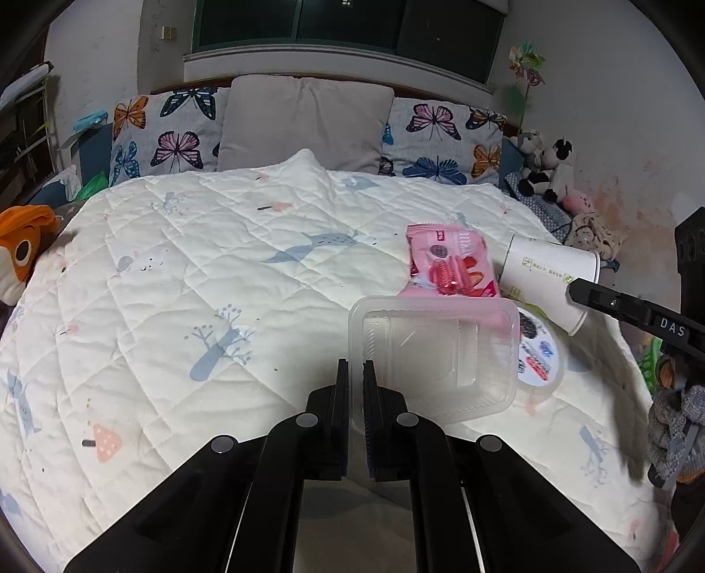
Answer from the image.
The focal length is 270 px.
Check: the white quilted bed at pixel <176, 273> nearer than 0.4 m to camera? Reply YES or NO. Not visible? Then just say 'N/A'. YES
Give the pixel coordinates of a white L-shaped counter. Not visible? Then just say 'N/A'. N/A
